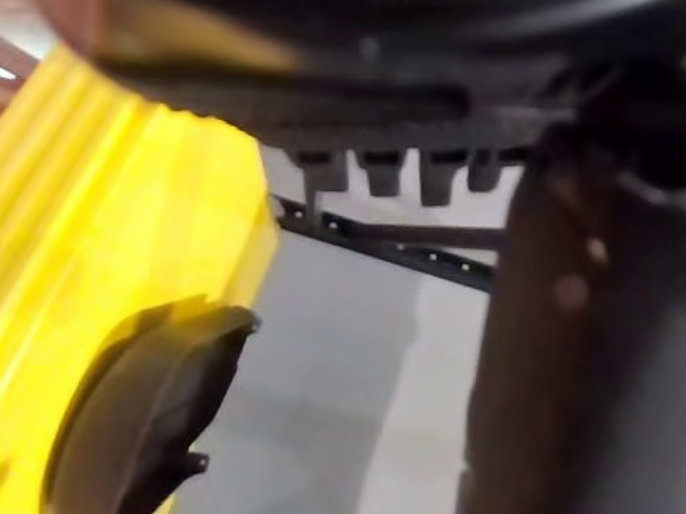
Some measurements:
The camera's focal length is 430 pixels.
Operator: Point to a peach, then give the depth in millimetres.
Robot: There isn't a peach in this view.
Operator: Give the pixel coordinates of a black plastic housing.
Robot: x=142, y=422
